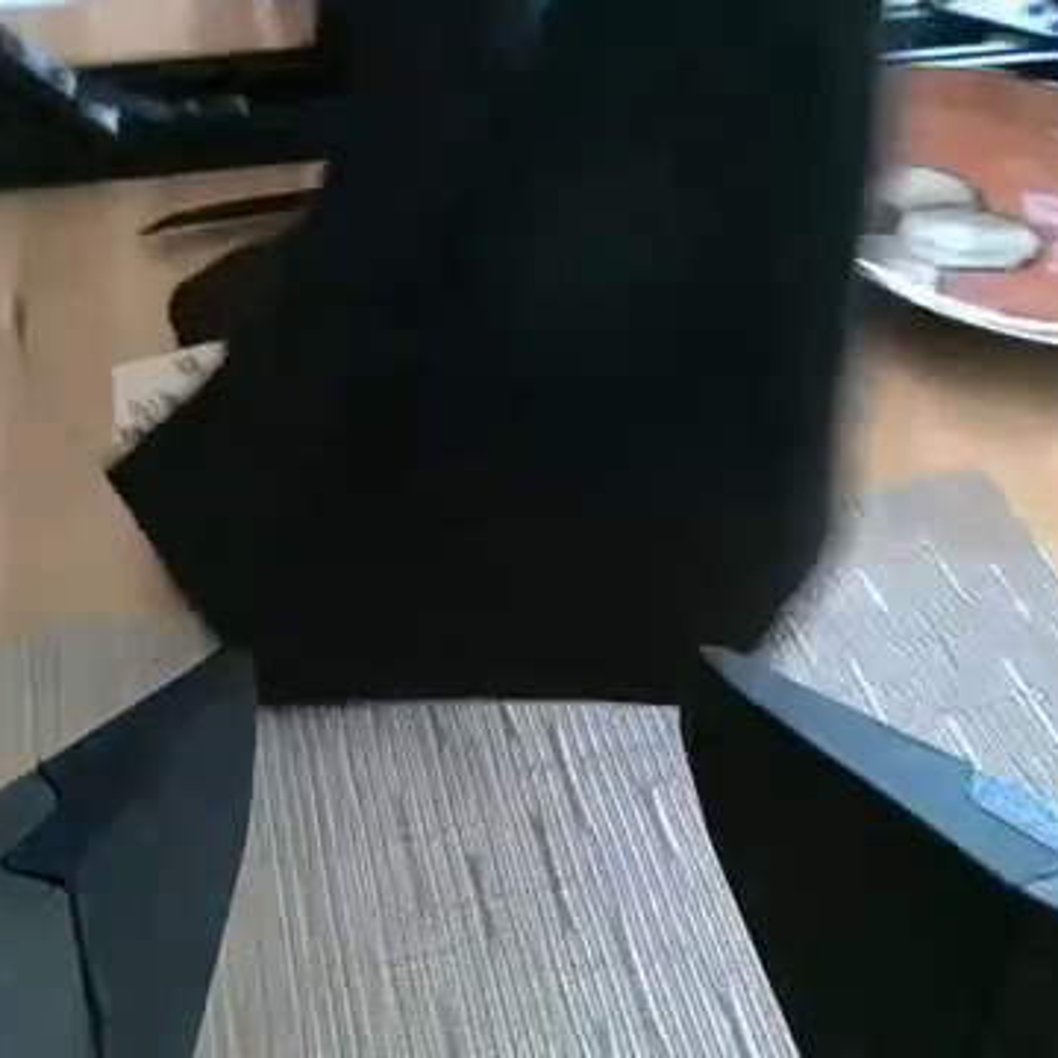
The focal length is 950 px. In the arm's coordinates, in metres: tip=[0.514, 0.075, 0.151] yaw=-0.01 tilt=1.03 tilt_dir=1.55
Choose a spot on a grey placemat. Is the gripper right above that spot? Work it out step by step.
Grey placemat: pixel (483, 912)
Spot straight below the gripper: (431, 1012)
Gap right in the picture: about 0.015 m
Gap up in the picture: about 0.024 m
Picture right, in the arm's axes = (cos(yaw), sin(yaw)) = (cos(-0.01), sin(-0.01)) = (1.000, -0.010)
Picture up, in the arm's axes = (-sin(yaw), cos(yaw)) = (0.010, 1.000)
Move = gap right * picture right + gap up * picture up = 0.015 * (1.000, -0.010) + 0.024 * (0.010, 1.000) = (0.015, 0.024) m
Target = tip + move = (0.514, 0.075) + (0.015, 0.024) = (0.529, 0.099) m
Distance to move = sqrt(0.015^2 + 0.024^2) = 0.028 m
Lined up (within 0.02 m)? 0.028 >= 0.02, so no
